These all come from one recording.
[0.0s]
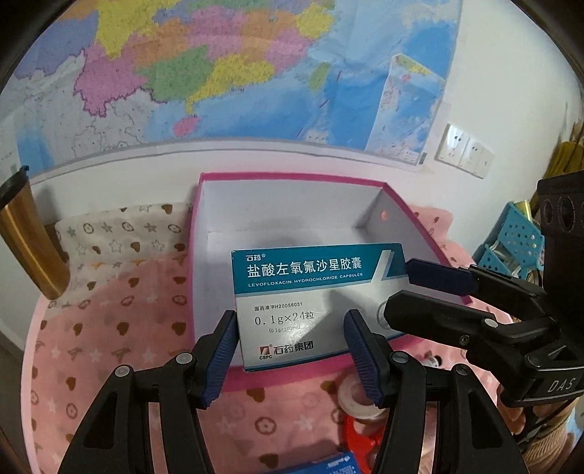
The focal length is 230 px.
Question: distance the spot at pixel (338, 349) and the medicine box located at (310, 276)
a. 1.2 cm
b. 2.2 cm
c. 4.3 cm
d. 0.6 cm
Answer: c. 4.3 cm

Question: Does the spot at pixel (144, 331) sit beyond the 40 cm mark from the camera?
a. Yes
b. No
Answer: b. No

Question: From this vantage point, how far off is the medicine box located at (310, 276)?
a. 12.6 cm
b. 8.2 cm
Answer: a. 12.6 cm

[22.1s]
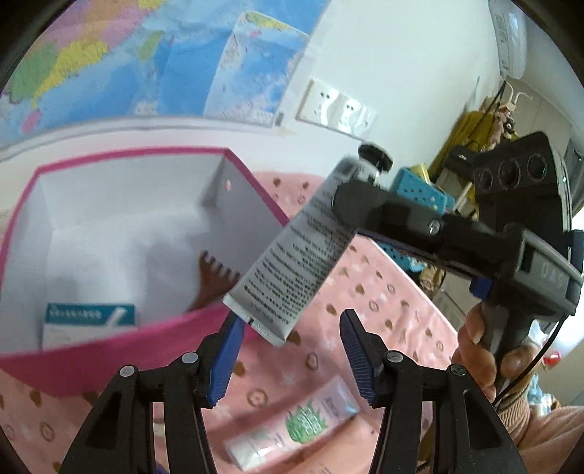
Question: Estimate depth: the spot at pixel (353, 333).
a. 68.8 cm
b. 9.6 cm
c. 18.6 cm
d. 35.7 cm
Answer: b. 9.6 cm

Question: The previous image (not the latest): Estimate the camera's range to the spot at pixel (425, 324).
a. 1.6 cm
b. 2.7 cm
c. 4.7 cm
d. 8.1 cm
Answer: d. 8.1 cm

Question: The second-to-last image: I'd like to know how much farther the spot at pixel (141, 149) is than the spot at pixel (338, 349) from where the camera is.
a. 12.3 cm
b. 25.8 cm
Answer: a. 12.3 cm

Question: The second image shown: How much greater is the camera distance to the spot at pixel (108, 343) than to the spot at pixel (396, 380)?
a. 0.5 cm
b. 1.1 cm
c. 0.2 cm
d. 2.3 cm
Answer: d. 2.3 cm

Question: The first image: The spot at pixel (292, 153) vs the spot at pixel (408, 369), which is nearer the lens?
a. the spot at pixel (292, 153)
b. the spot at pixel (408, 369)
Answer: b. the spot at pixel (408, 369)

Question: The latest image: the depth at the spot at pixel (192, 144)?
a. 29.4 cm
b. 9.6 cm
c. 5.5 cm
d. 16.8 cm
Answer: a. 29.4 cm

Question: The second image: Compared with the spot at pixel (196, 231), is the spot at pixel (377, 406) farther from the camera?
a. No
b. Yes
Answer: a. No

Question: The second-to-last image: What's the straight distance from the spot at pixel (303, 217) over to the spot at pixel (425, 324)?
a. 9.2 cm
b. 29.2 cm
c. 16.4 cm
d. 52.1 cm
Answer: b. 29.2 cm

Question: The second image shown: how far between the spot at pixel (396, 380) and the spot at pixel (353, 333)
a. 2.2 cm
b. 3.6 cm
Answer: b. 3.6 cm

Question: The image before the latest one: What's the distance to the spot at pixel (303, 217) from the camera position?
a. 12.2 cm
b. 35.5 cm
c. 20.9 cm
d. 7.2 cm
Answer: b. 35.5 cm

